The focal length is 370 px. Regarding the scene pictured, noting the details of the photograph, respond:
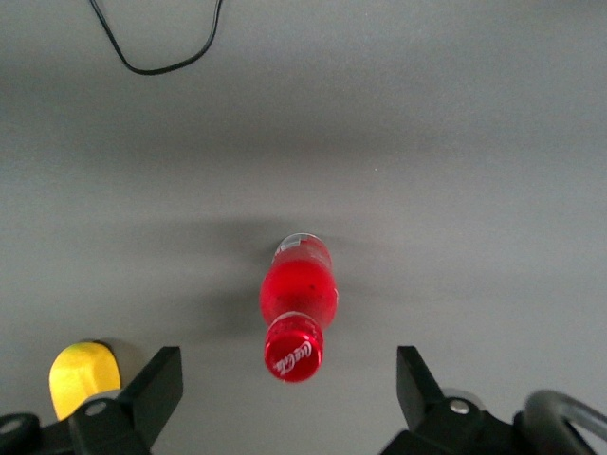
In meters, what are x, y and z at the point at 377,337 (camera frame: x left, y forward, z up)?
(-0.068, 0.354, -0.107)

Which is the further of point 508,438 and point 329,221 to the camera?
point 329,221

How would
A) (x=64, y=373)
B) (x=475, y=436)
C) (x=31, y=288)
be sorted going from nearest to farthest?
1. (x=475, y=436)
2. (x=64, y=373)
3. (x=31, y=288)

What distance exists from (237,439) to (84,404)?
32.1 cm

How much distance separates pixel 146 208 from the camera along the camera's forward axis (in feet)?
1.098

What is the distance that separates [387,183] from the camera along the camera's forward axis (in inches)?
13.08

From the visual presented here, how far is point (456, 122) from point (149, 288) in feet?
1.057

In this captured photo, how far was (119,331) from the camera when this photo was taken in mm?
352

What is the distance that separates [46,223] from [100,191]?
6.0 centimetres

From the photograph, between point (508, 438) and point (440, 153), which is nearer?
point (508, 438)

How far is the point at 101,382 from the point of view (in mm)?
328

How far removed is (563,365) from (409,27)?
1.167 ft

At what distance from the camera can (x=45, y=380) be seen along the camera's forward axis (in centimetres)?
36.0

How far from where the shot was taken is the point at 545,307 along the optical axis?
0.351 meters

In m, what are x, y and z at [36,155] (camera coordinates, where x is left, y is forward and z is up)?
(0.246, 0.327, 0.065)

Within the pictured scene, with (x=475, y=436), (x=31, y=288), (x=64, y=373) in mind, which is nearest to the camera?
(x=475, y=436)

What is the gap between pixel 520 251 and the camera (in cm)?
34.3

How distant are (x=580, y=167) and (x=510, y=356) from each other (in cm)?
19.2

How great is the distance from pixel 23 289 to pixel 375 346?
0.343 m

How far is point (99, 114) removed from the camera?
322 millimetres

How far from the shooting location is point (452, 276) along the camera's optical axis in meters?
0.346

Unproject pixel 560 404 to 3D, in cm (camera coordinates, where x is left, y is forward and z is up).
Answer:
(-17.8, 25.6, -12.5)
